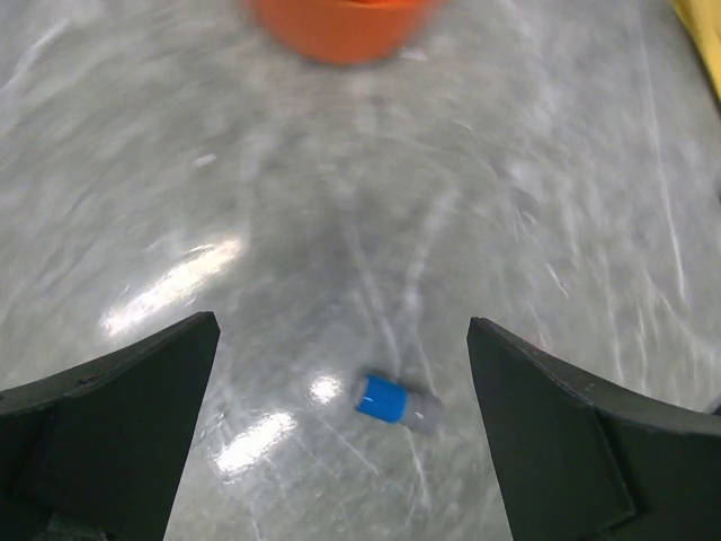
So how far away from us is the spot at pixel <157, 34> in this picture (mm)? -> Close to 295 millimetres.
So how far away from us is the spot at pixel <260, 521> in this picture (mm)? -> Close to 317 millimetres.
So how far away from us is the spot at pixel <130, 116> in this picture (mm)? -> Close to 293 millimetres.
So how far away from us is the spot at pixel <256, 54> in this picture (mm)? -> Close to 310 millimetres.
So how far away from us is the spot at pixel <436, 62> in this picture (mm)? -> Close to 341 millimetres.
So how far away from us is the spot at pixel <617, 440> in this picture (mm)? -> Close to 62 millimetres.
